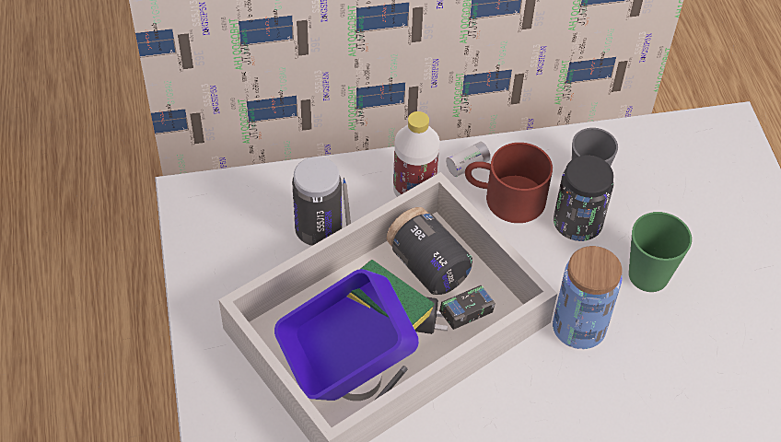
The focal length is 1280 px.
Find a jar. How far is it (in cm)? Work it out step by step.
Location: (429, 250)
Opposite edges: (398, 218), (459, 284)
Span in pixels = sqrt((459 - 398)**2 + (284 - 218)**2) = 90 px
Real span ~ 12.8 cm
Depth = focal length * real span / span in pixels = 1280 * 12.8 / 90 = 182.0 cm
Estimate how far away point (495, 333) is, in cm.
170.8
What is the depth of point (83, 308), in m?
2.594
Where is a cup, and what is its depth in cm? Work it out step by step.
Location: (658, 243)
Opposite edges: (657, 290), (663, 212)
Span in pixels = sqrt((663 - 657)**2 + (290 - 212)**2) = 78 px
Real span ~ 11.3 cm
Depth = focal length * real span / span in pixels = 1280 * 11.3 / 78 = 185.4 cm
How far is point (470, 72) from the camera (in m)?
2.368
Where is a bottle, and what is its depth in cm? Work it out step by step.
Location: (414, 154)
Opposite edges: (394, 153), (437, 155)
Span in pixels = sqrt((437 - 394)**2 + (155 - 153)**2) = 43 px
Real span ~ 6.3 cm
Depth = focal length * real span / span in pixels = 1280 * 6.3 / 43 = 187.5 cm
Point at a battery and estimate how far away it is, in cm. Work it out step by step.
Location: (467, 157)
Opposite edges: (448, 168), (488, 149)
Span in pixels = sqrt((488 - 448)**2 + (168 - 149)**2) = 44 px
Real span ~ 6.8 cm
Depth = focal length * real span / span in pixels = 1280 * 6.8 / 44 = 197.8 cm
